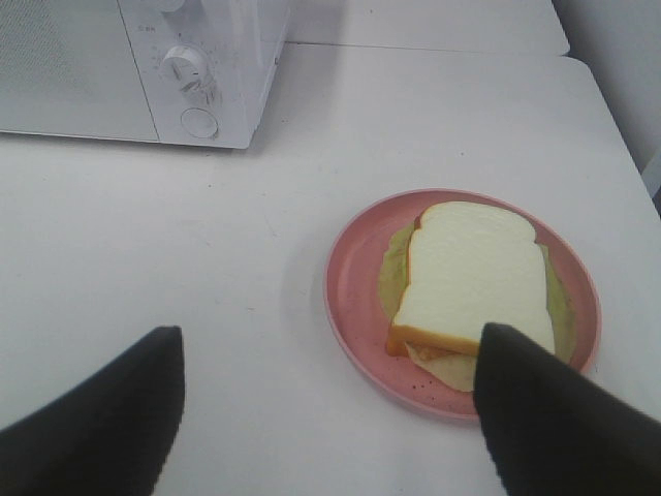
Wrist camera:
- fingertips → the sandwich at [471, 285]: 11 inches
- the round pink plate at [351, 279] offset left or right of the fingertips: right: 1 inch
- gripper advance needed to reach the round pink plate at [351, 279]: 11 inches
